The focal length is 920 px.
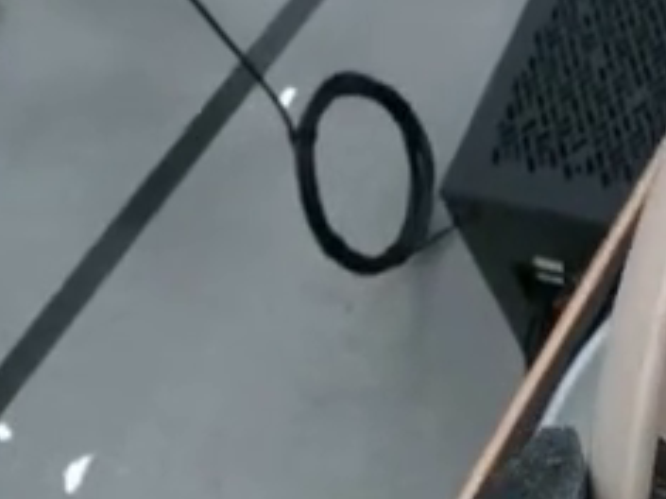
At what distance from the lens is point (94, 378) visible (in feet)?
4.997

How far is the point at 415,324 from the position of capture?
1.330m

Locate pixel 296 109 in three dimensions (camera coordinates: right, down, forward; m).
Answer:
(-0.054, -0.242, 1.665)

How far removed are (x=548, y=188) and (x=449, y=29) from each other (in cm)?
101.3

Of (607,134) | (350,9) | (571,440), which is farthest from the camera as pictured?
(350,9)

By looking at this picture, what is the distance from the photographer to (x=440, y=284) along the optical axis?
4.415ft

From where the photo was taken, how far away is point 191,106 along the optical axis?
176.9cm

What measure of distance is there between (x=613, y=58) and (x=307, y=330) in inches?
31.40

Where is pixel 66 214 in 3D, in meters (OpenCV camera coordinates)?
(-0.452, -0.058, 1.746)

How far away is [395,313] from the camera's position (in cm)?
135.6

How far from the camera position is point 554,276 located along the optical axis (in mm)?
749

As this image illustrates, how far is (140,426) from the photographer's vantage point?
1438 mm

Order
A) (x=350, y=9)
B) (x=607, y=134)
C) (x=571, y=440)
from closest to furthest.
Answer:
(x=571, y=440)
(x=607, y=134)
(x=350, y=9)

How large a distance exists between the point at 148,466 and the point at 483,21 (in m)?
0.906

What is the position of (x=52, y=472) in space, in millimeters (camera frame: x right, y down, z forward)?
(-407, 335, 1460)

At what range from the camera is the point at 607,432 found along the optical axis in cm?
8.2

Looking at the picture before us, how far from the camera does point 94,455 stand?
4.748 ft

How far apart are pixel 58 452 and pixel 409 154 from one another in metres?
0.694

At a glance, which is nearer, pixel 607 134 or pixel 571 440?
pixel 571 440

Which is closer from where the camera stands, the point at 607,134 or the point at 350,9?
the point at 607,134

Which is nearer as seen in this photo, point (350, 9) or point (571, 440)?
point (571, 440)

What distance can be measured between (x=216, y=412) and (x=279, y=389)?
100mm

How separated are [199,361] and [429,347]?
0.368 m
